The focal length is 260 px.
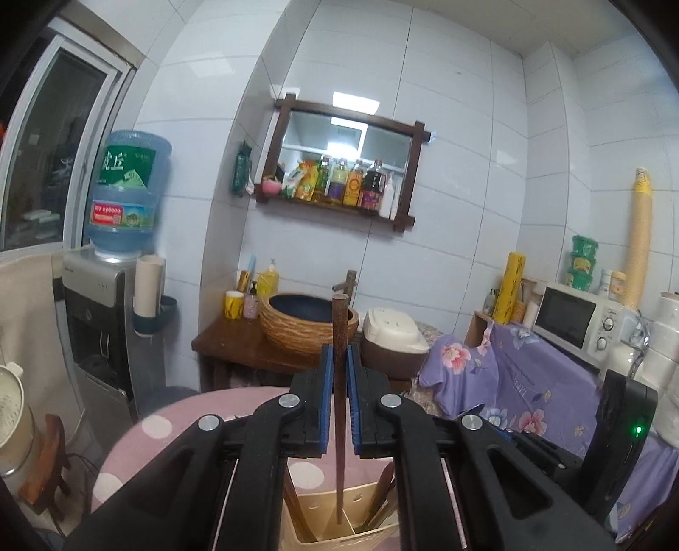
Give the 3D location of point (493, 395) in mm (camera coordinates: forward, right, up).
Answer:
(902, 658, -475)

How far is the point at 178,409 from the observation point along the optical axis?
45.9 centimetres

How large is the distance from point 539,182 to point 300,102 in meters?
1.36

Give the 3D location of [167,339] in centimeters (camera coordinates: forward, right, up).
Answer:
(84.6, -68.1, -21.8)

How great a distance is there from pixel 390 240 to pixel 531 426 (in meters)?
1.04

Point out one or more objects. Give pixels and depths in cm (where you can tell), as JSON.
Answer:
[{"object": "purple floral cloth", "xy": [509, 381], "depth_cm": 88.8}, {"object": "chopstick", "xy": [339, 381], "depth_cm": 11.5}, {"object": "wall", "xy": [467, 126], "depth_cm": 112.3}, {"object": "white microwave", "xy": [582, 318]}]

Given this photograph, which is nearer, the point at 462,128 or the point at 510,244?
the point at 462,128

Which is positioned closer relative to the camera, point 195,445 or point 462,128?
point 195,445

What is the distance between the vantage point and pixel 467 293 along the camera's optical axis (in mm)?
1309

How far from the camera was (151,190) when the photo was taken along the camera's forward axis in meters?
0.62

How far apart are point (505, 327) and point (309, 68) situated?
1652mm

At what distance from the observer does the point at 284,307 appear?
3.482 feet

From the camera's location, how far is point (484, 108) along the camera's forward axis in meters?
1.10

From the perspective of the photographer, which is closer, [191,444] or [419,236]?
[191,444]

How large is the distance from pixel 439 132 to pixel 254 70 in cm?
94.7

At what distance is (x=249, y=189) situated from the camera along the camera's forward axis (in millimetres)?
910

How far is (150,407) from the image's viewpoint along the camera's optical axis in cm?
68.9

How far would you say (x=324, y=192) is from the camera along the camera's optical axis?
1.10 metres
